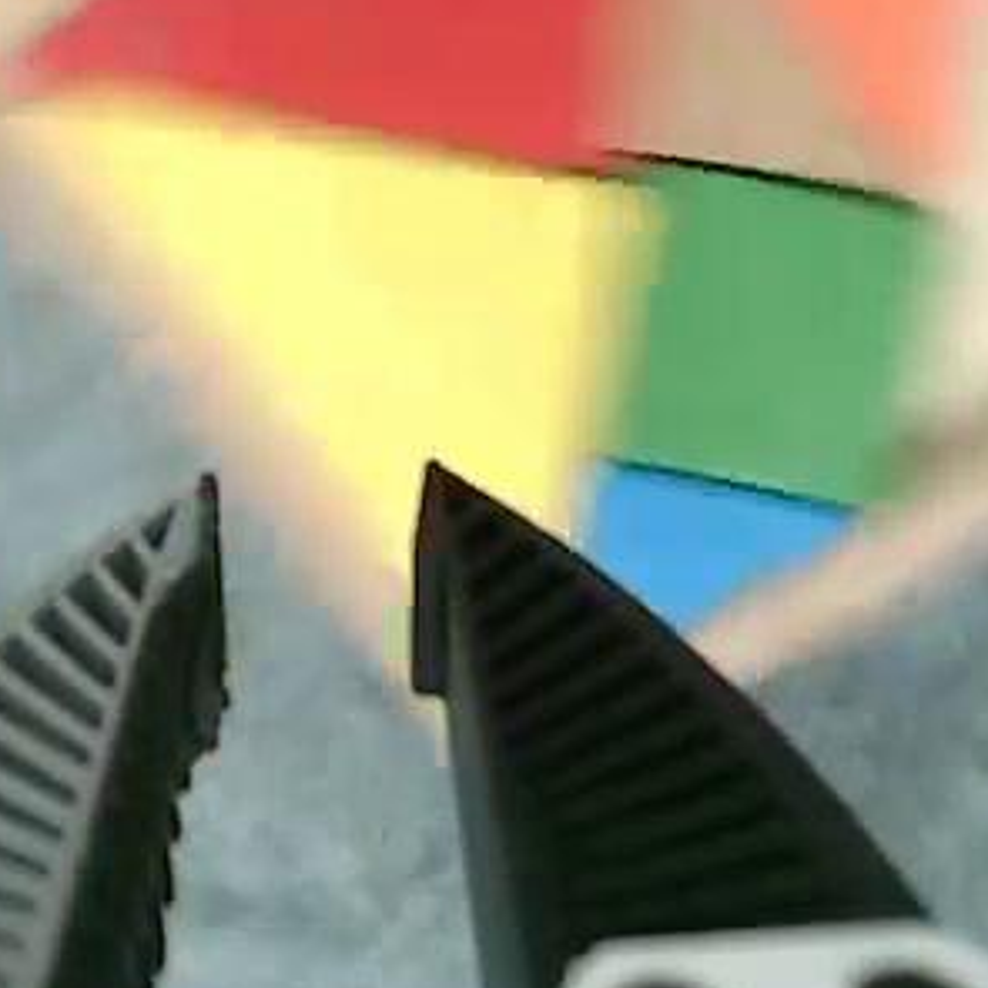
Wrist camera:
If this photo were mirrored horizontally, which would appear on the right, the yellow triangle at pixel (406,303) or the green square?
Answer: The yellow triangle.
Viewing this image upside down (turned, not mirrored), which side of the green square is the yellow triangle on, left or right?
Answer: Right.
